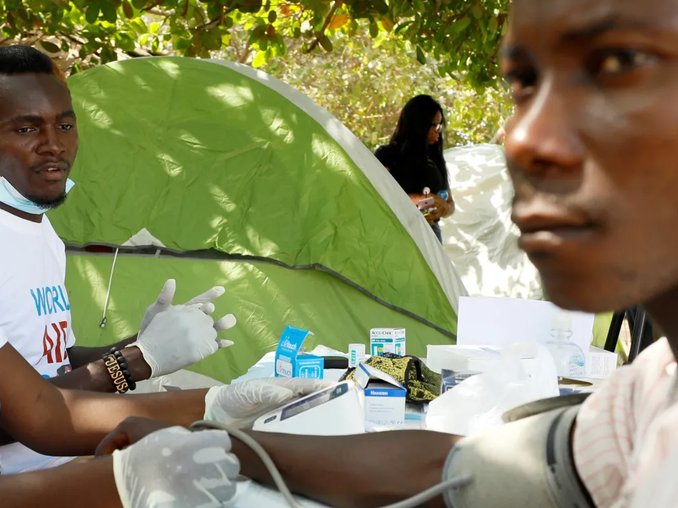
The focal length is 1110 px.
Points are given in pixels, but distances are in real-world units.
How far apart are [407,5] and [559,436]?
427 cm

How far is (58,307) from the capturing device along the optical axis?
8.48 feet

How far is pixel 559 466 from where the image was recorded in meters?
1.05

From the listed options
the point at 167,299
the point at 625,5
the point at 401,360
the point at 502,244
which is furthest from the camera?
the point at 502,244

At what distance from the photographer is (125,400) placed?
1.98m

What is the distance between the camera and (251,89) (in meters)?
4.25

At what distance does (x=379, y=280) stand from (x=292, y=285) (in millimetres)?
326

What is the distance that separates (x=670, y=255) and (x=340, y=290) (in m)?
3.33

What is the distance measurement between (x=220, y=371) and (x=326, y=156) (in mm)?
978

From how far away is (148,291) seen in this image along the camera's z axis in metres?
3.82

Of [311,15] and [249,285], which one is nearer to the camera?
[249,285]

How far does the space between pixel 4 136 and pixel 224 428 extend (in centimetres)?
162

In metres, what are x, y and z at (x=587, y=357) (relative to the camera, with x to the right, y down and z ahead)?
(0.57, 0.24, 2.50)

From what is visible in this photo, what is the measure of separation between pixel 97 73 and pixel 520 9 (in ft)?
12.4

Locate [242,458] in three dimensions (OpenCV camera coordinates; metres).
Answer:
(-0.12, 0.26, 1.38)

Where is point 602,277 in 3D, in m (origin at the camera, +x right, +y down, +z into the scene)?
(0.16, 0.01, 0.67)

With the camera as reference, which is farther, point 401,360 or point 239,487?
point 401,360

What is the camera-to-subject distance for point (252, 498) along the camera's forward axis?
4.38ft

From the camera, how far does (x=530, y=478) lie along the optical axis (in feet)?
3.59

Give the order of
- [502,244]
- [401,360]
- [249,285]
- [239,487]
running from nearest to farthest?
[239,487]
[401,360]
[249,285]
[502,244]

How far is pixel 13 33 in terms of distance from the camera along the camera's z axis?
550 cm

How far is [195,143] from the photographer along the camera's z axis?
4156mm

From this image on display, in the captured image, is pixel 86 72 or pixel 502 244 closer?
pixel 86 72
